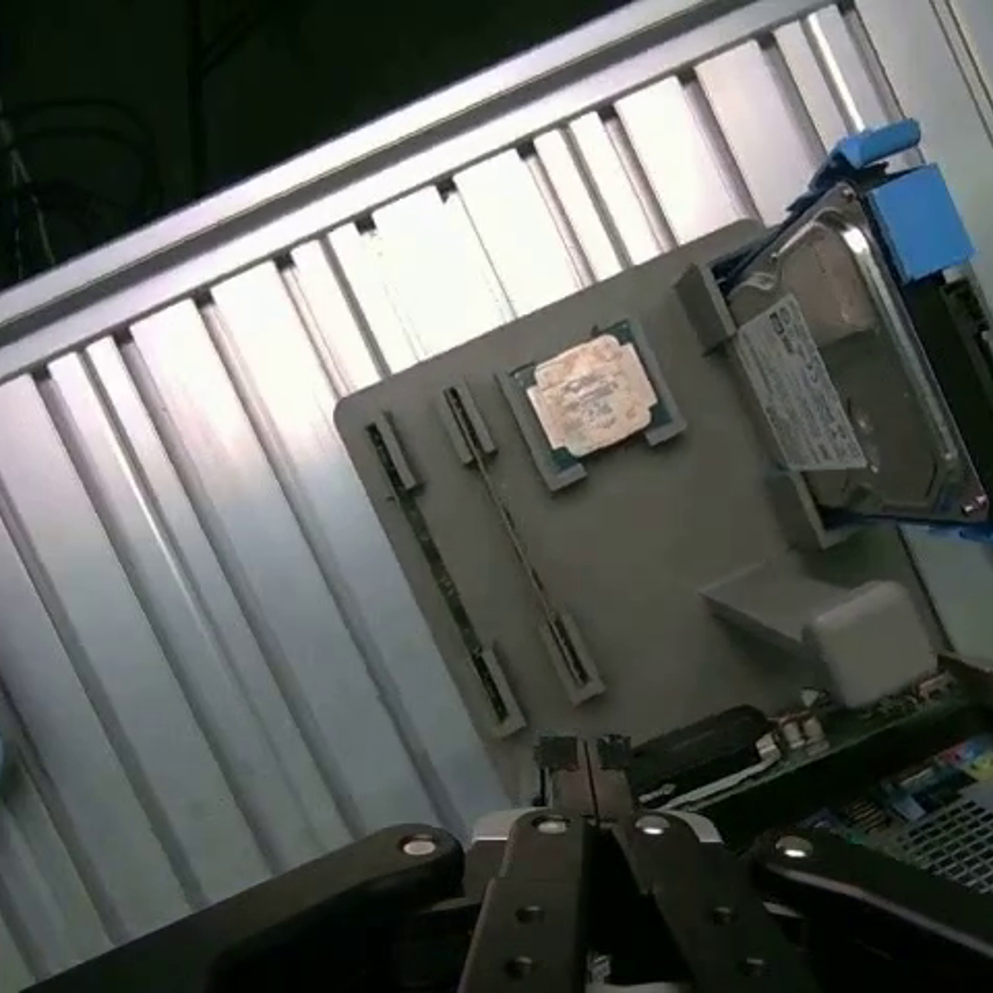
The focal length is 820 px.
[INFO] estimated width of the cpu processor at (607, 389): 4.4 centimetres.
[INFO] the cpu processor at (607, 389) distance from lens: 34.4 centimetres.
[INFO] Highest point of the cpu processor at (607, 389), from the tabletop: 2.3 centimetres.
